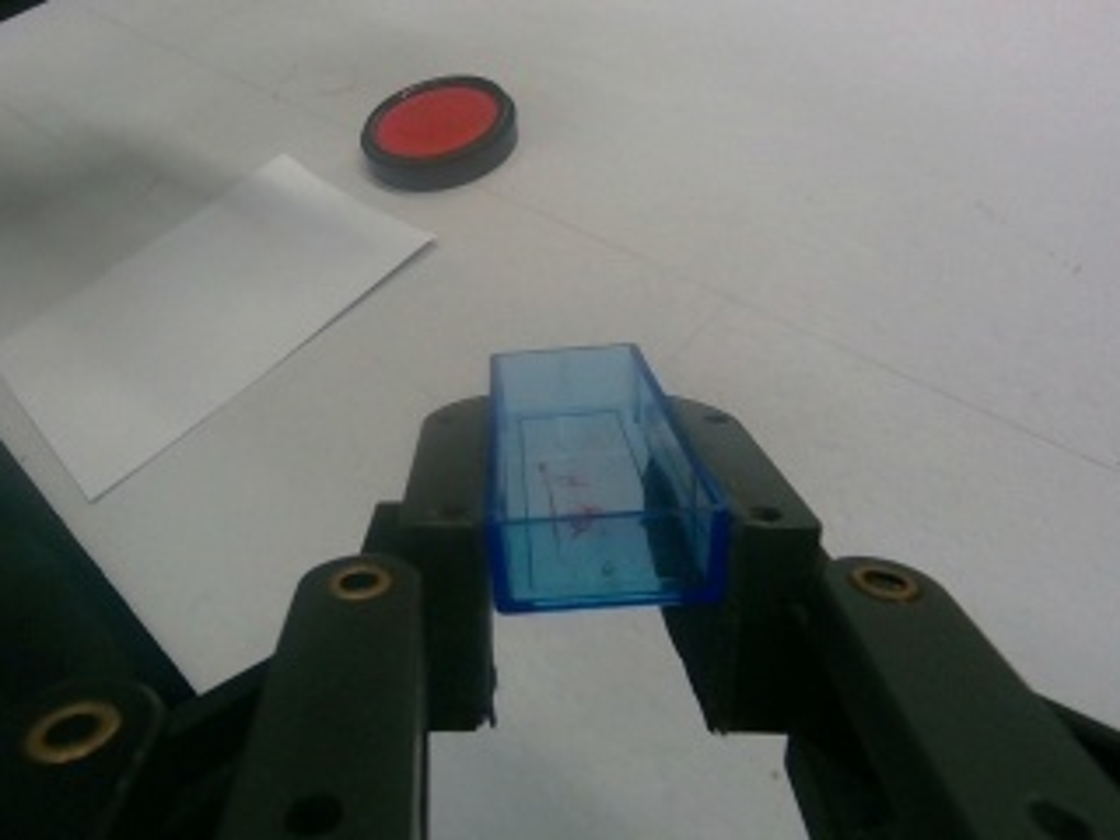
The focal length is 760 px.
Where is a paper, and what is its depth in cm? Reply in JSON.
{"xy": [155, 344], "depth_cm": 28.7}
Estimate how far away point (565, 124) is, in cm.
33.5
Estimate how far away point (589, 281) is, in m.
0.271
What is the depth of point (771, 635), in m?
0.076
